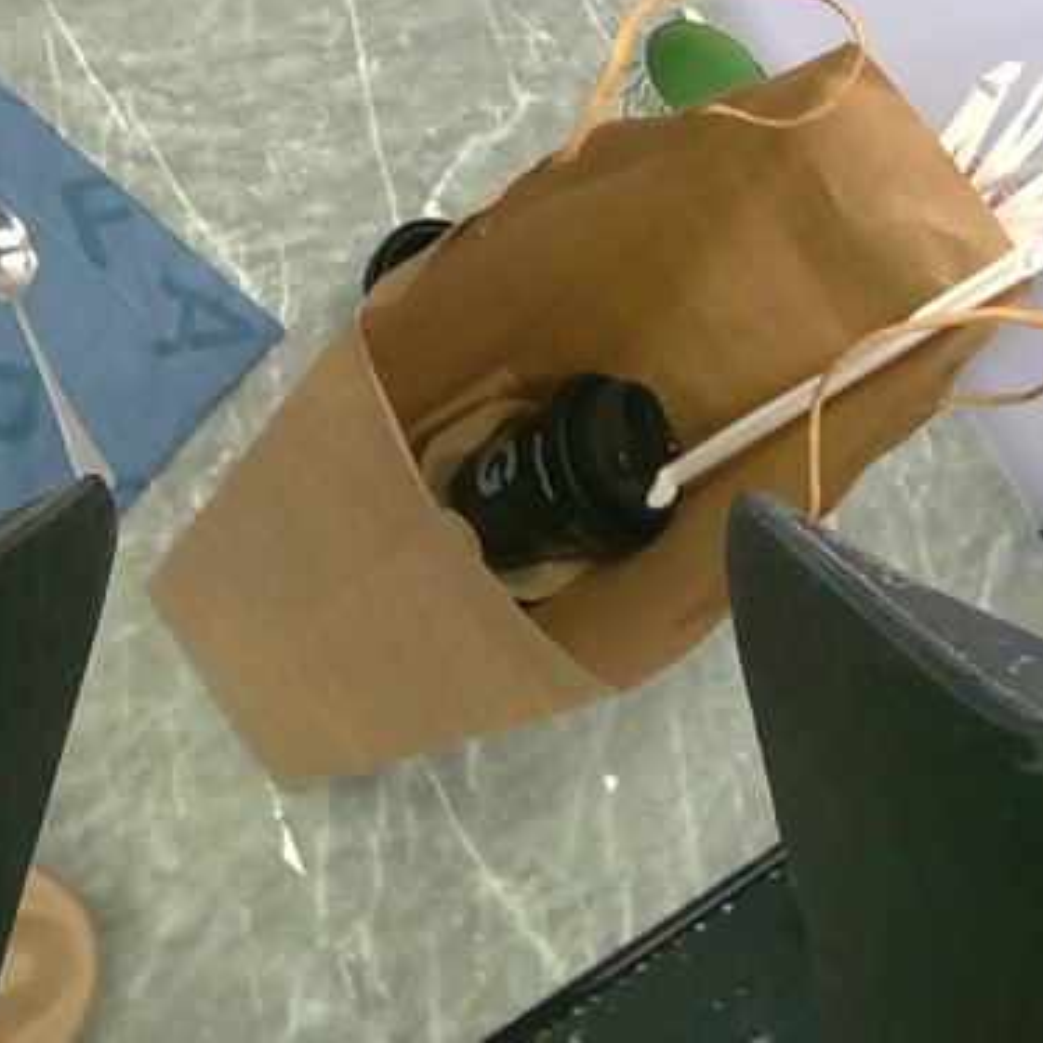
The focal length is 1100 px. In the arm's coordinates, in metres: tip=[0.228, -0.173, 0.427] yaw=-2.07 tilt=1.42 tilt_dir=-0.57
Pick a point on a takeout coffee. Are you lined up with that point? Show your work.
Takeout coffee: pixel (559, 483)
Where the gripper would land if lowered vertically: (79, 844)
Error right in the picture ≈ 0.181 m
Error up in the picture ≈ 0.160 m
Picture right, in the arm's axes = (cos(yaw), sin(yaw)) = (cos(-2.07), sin(-2.07)) = (-0.479, -0.878)
Picture up, in the arm's axes = (-sin(yaw), cos(yaw)) = (0.878, -0.479)
Move = error right · picture right + error up · picture up = 0.181 · (-0.479, -0.878) + 0.160 · (0.878, -0.479) = (0.054, -0.236) m
Target = tip + move = (0.228, -0.173) + (0.054, -0.236) = (0.282, -0.409) m
Length of the move = √(0.054² + (-0.236)²) = 0.242 m
Lined up (within 0.02 m)? 0.242 ≥ 0.02, so no
